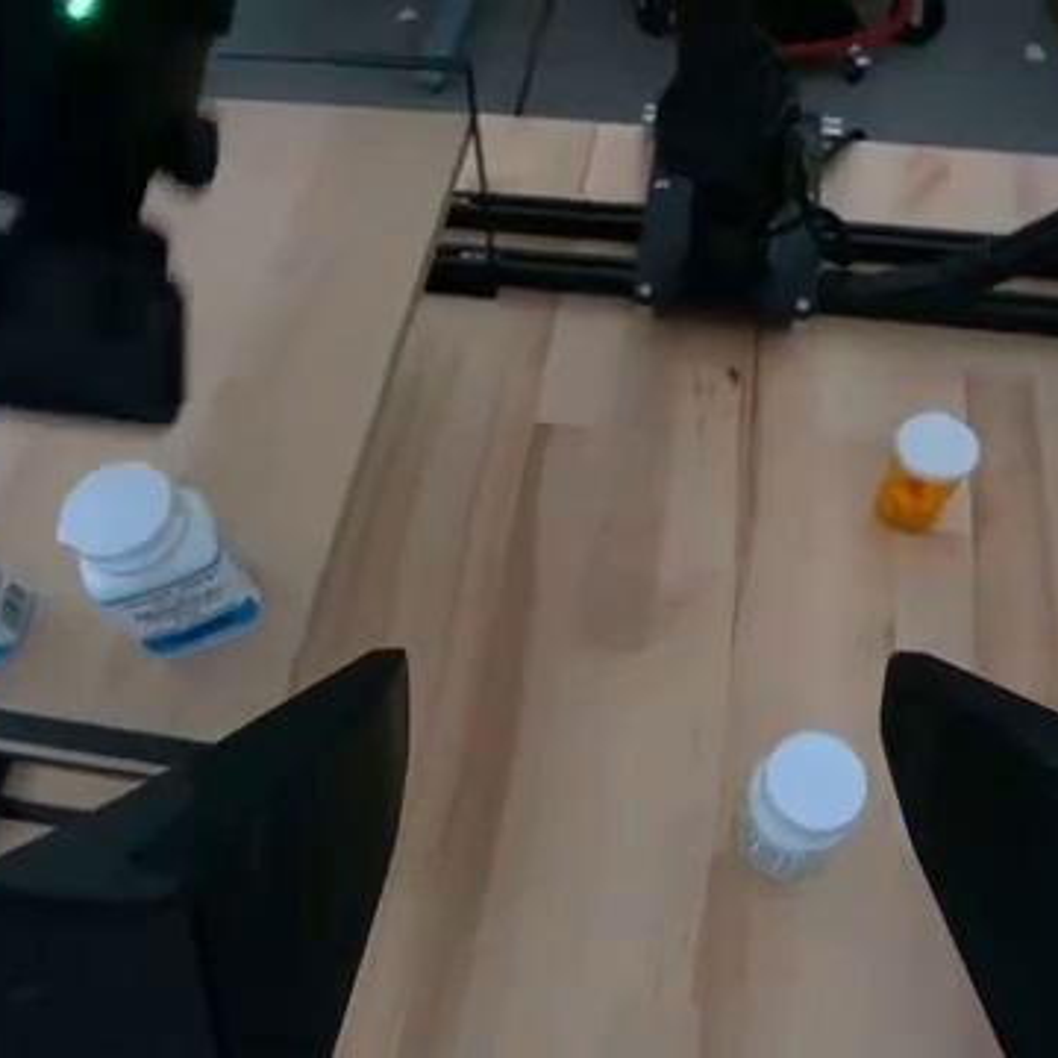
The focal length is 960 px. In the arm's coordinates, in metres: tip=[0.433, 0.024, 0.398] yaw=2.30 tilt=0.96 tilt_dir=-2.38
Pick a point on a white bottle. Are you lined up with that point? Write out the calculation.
White bottle: pixel (809, 789)
Going straight down, the gripper lands: below the picture
Gap right in the picture ≈ 0.078 m
Gap up in the picture ≈ 0.099 m
Picture right, in the arm's axes = (cos(yaw), sin(yaw)) = (cos(2.30), sin(2.30)) = (-0.666, 0.746)
Picture up, in the arm's axes = (-sin(yaw), cos(yaw)) = (-0.746, -0.666)
Move = gap right × picture right + gap up × picture up = 0.078 × (-0.666, 0.746) + 0.099 × (-0.746, -0.666) = (-0.126, -0.008) m
New position = tip + move = (0.433, 0.024) + (-0.126, -0.008) = (0.307, 0.016) m
Length of the move = √((-0.126)² + (-0.008)²) = 0.126 m
Lined up (within 0.02 m)? 0.126 ≥ 0.02, so no
